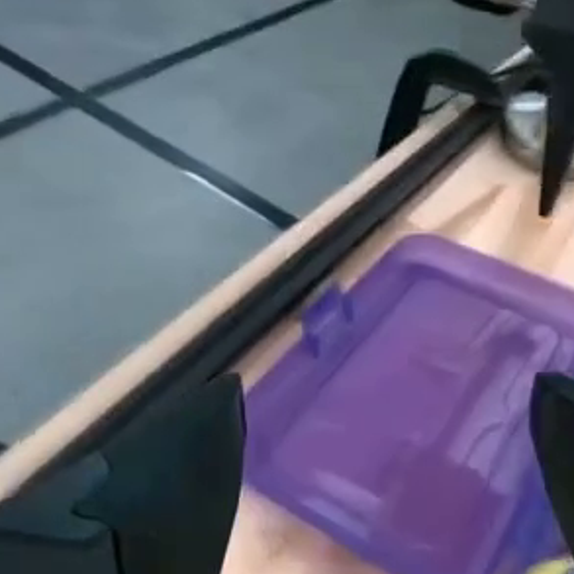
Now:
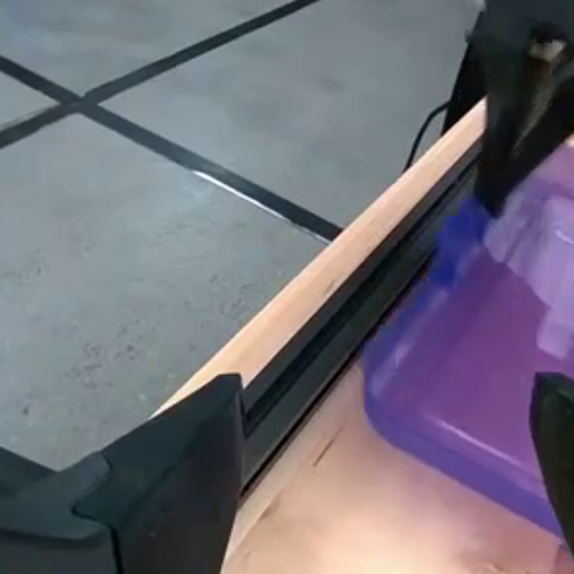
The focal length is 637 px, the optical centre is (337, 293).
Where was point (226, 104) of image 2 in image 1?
[218, 106]
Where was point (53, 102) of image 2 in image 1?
[53, 97]
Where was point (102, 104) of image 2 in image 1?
[101, 101]
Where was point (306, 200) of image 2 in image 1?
[288, 205]
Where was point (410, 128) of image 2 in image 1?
hidden
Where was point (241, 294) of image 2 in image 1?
hidden
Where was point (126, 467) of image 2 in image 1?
on the gripper
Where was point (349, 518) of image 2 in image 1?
hidden
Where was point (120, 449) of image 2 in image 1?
on the gripper
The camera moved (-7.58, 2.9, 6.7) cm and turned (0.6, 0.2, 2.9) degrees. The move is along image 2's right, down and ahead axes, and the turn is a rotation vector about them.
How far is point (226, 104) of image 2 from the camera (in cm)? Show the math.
Same point in image 1: (218, 106)
Lens distortion: small
Without the rotation = (218, 106) rotated by (-0.6, -0.2, -2.9) degrees = (207, 119)
Parallax in x = 207 - 226 = -19 px
Pixels from centre = 207 - 337 = -130 px
Depth = (focal length * move right - pixels from centre * move ahead) / parallax = (637 * (-7.58) - (-130) * 6.7) / (-19) = (-4828.46 - (-871)) / (-19) = -3957.46 / (-19) = 208.3 cm
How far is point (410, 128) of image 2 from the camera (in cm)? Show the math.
Same point in image 1: hidden, so can't triangulate
Depth by eye ~ 211.9 cm
